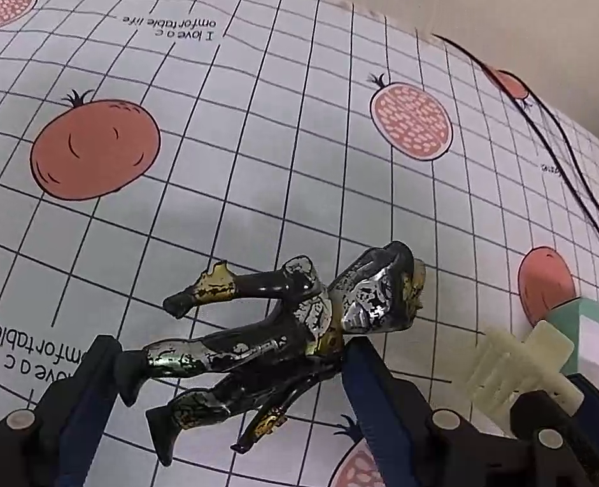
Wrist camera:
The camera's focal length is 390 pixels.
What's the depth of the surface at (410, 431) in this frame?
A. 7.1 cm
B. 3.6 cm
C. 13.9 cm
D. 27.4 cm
A

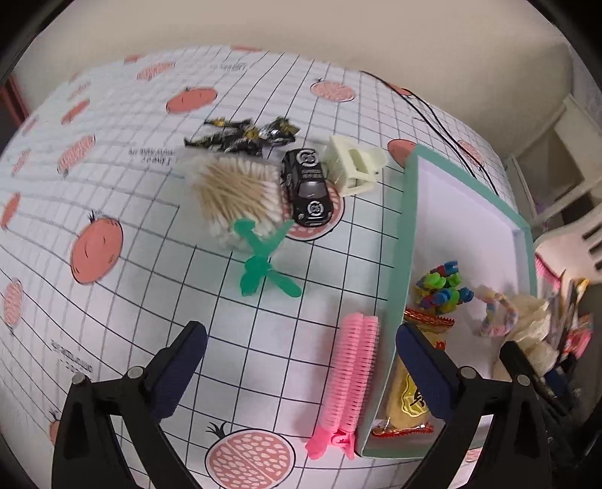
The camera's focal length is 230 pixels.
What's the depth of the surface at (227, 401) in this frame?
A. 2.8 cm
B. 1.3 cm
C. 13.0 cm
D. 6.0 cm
C

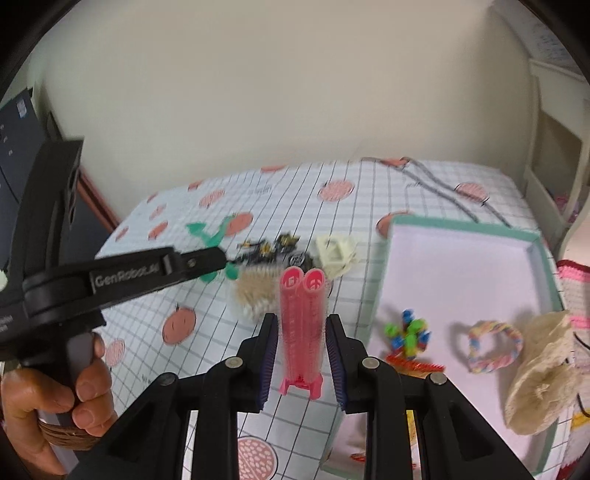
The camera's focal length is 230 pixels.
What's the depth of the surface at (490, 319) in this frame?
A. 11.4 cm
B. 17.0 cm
B

